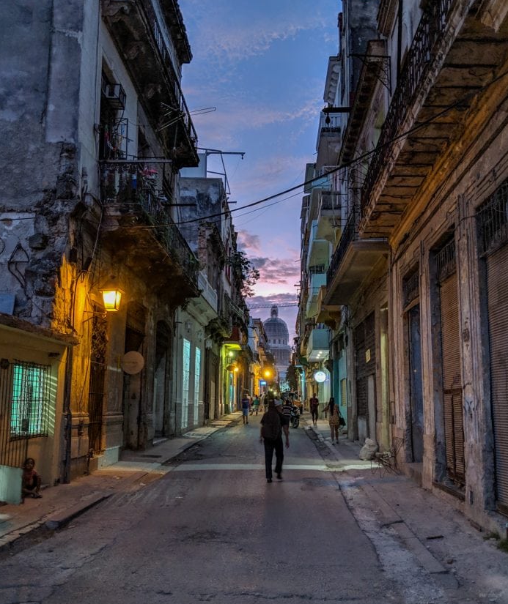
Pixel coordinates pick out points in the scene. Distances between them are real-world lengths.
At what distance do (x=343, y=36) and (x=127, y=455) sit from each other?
15907 mm

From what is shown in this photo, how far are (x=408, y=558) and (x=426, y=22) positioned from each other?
21.5 ft

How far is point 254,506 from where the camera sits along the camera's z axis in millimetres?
9041

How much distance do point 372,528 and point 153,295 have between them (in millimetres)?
12206

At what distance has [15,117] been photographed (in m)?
11.6

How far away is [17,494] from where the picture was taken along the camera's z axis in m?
8.49

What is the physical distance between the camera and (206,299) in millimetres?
26922

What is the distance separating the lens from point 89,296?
1239 cm

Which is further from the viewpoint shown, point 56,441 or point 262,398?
point 262,398

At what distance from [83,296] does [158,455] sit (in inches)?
238

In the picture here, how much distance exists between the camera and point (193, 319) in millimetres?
27204

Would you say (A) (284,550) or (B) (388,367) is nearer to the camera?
(A) (284,550)

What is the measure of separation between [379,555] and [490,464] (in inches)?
76.2

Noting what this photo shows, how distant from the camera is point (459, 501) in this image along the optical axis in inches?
326

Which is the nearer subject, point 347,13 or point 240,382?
point 347,13

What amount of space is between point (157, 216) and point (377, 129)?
614cm

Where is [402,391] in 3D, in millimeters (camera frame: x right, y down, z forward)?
(3096, 1870, 12564)

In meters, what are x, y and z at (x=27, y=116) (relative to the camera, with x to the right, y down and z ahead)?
(-4.37, -3.58, 11.59)

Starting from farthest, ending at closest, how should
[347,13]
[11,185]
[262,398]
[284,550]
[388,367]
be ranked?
[262,398]
[347,13]
[388,367]
[11,185]
[284,550]

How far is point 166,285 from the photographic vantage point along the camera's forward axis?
19265 millimetres

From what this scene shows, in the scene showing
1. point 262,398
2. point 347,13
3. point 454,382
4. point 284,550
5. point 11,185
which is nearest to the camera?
point 284,550

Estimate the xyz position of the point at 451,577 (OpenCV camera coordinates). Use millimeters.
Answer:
(1813, 2525, 5506)

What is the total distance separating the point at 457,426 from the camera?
29.9ft
